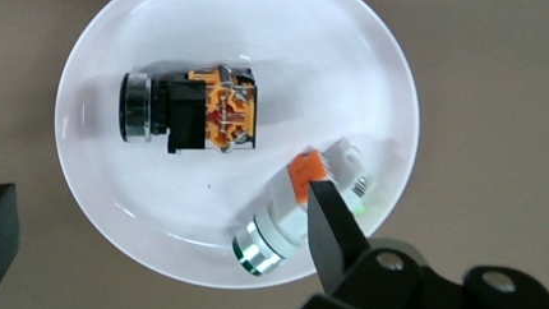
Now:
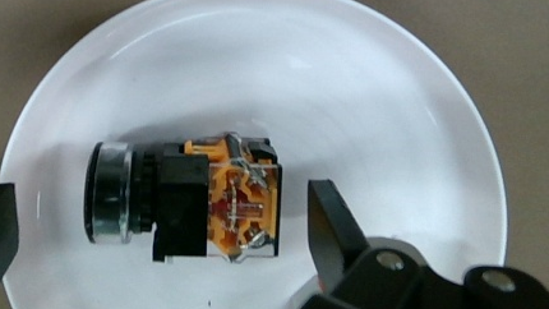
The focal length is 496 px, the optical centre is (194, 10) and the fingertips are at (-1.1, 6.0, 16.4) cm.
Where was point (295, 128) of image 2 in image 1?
[270, 60]
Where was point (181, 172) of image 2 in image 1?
[186, 92]
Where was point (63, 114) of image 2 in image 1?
[98, 54]
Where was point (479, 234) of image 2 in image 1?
[401, 132]
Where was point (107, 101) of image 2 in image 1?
[131, 43]
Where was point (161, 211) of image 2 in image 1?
[173, 119]
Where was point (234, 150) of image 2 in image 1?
[224, 76]
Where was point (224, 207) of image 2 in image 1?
[216, 115]
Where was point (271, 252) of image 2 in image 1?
[250, 146]
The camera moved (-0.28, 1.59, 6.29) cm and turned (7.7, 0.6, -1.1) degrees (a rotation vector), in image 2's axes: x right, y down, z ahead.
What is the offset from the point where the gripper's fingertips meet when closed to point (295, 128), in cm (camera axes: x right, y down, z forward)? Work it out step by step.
In image 1: (270, 60)
Lens distortion: small
With the camera's turn undone = (270, 60) rotated by (-7.7, -0.6, 1.1) degrees = (265, 130)
Parallax in x = 265 − 295 = -30 px
Pixels from centre = 265 − 194 = 71 px
Depth = (focal length × move right − pixels from centre × move ahead) ÷ parallax = (496 × (-0.28) − 71 × 6.29) ÷ (-30) = (-138.88 − 446.59) ÷ (-30) = -585.47 ÷ (-30) = 19.5 cm
Right of the camera = (x − centre x) × depth ÷ focal length = (295 − 194) × 19.5 ÷ 496 = 4.0 cm
Down from the camera = (y − centre y) × depth ÷ focal length = (128 − 10) × 19.5 ÷ 496 = 4.6 cm
Offset = (right, down, depth) − fingertips = (4.0, 4.6, 19.5) − (-1.1, 6.0, 16.4) = (5.1, -1.4, 3.1) cm
Between the fingers? no
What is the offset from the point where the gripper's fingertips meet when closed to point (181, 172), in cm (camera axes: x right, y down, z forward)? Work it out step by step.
In image 1: (186, 92)
Lens distortion: small
With the camera's turn undone = (186, 92) rotated by (-7.7, -0.6, 1.1) degrees = (178, 162)
Parallax in y = 162 − 172 = -10 px
Pixels from centre = 162 − 10 = 152 px
Depth = (focal length × move down − pixels from centre × move ahead) ÷ parallax = (496 × 1.59 − 152 × 6.29) ÷ (-10) = (788.64 − 956.08) ÷ (-10) = -167.44 ÷ (-10) = 16.7 cm
Right of the camera = (x − centre x) × depth ÷ focal length = (181 − 194) × 16.7 ÷ 496 = -0.4 cm
Down from the camera = (y − centre y) × depth ÷ focal length = (172 − 10) × 16.7 ÷ 496 = 5.5 cm
Offset = (right, down, depth) − fingertips = (-0.4, 5.5, 16.7) − (-1.1, 6.0, 16.4) = (0.7, -0.5, 0.3) cm
Between the fingers? yes
